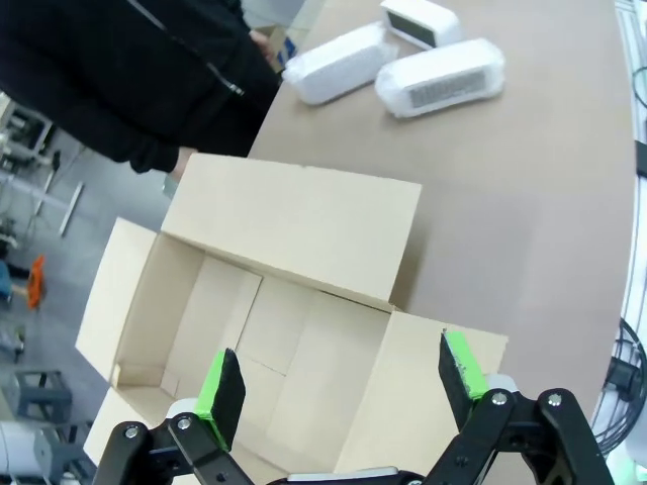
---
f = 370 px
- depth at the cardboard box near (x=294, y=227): 395 mm.
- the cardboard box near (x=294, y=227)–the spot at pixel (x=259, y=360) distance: 207 mm.
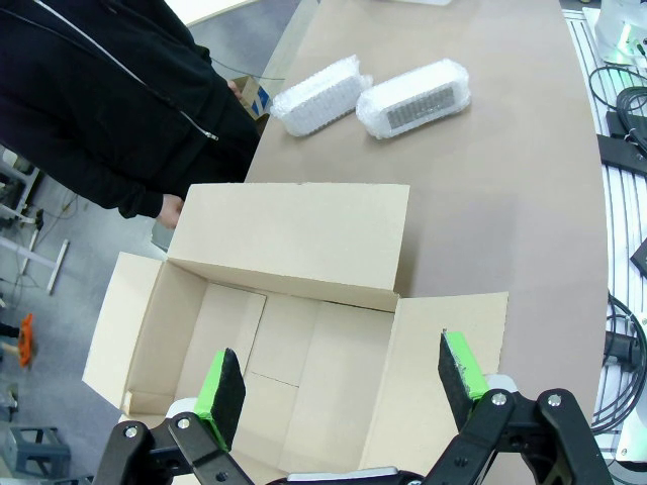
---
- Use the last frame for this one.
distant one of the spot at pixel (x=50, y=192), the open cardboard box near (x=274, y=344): The spot at pixel (x=50, y=192).
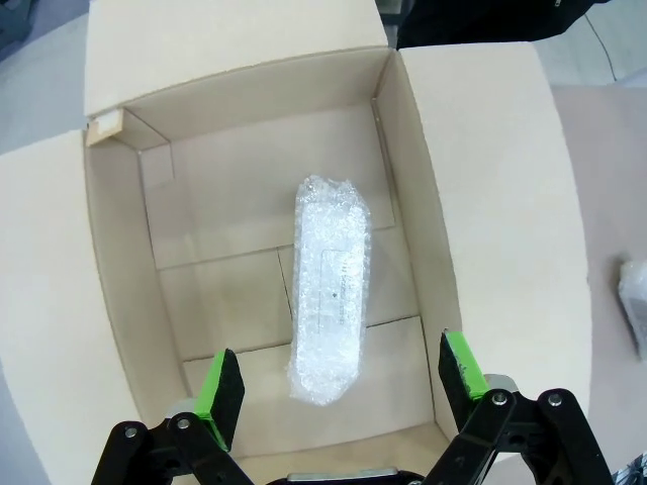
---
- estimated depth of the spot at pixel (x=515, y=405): 88 mm.
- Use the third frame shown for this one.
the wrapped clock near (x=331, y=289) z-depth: 266 mm.
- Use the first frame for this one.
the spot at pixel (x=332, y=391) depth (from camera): 431 mm.
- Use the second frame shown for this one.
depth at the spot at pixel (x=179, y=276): 541 mm.
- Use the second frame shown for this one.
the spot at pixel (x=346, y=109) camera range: 608 mm.
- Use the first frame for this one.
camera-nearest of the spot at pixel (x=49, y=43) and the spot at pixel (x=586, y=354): The spot at pixel (x=586, y=354).
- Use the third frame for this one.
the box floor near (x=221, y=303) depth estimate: 343 mm.
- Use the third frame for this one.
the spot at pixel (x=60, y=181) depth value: 229 mm.
